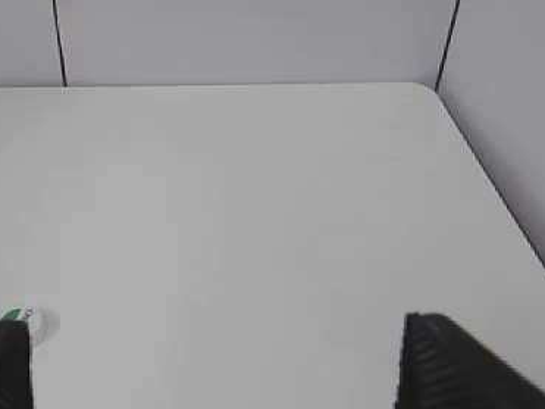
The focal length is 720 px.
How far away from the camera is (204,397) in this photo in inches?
17.30

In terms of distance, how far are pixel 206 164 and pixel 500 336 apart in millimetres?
278

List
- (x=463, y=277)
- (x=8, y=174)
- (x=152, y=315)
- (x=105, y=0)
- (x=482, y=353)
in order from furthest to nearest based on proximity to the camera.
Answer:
(x=105, y=0), (x=8, y=174), (x=463, y=277), (x=152, y=315), (x=482, y=353)

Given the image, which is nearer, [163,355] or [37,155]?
[163,355]

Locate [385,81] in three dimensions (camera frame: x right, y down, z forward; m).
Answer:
(0.117, -0.128, 0.765)

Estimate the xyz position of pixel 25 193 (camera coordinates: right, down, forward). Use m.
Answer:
(-0.201, -0.009, 0.578)

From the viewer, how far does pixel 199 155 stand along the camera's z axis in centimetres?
63.8

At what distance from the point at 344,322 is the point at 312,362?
4.3 centimetres

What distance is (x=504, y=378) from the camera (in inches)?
3.81

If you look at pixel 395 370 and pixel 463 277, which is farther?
pixel 463 277

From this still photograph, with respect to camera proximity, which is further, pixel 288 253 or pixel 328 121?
pixel 328 121

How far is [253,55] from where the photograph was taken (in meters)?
0.724

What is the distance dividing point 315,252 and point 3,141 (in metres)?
0.299

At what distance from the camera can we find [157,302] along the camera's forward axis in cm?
49.7

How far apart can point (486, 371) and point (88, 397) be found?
0.374 metres

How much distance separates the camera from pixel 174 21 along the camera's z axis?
2.262ft

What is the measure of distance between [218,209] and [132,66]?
0.215m

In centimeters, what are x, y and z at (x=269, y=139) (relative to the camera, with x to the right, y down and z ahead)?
(-0.3, -6.0, 66.6)

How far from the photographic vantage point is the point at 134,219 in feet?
1.850

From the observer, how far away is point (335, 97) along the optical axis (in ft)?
2.405

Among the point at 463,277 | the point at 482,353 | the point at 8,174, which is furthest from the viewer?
the point at 8,174

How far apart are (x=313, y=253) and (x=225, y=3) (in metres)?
0.275

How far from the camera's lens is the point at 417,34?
735mm
